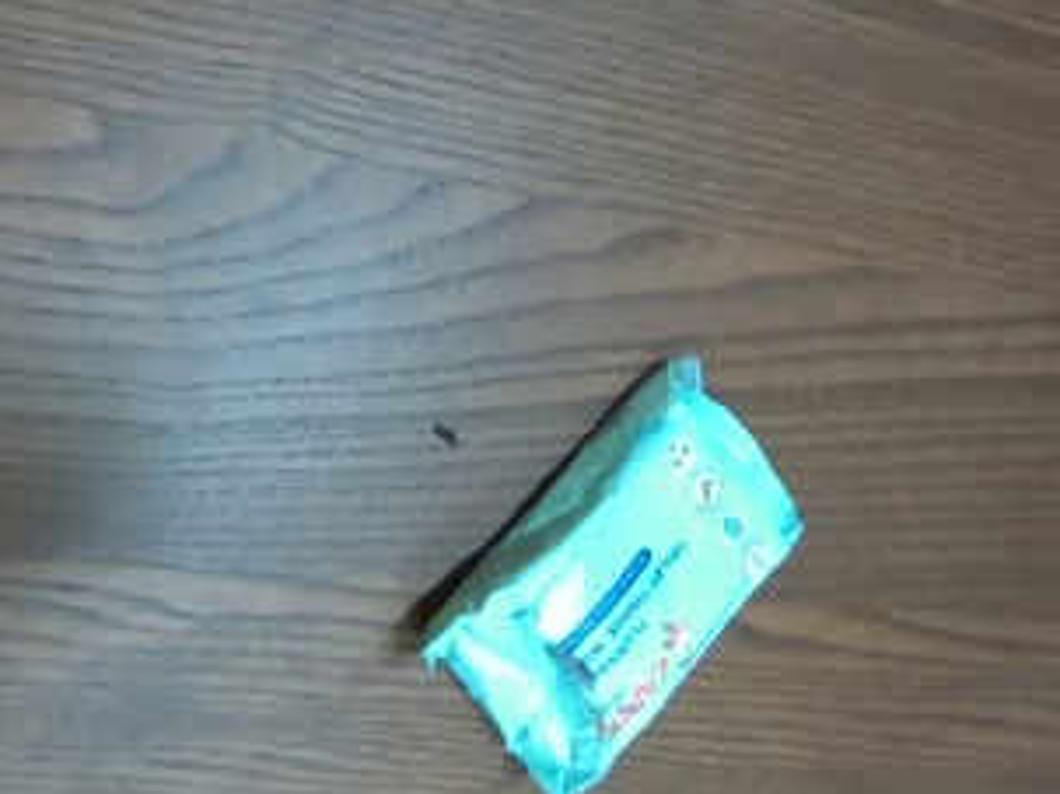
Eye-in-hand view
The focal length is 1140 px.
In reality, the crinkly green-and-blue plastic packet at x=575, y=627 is 7 centimeters wide.
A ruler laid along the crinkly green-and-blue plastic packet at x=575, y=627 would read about 12 centimeters.
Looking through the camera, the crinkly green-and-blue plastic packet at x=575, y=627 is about 34 centimeters away.
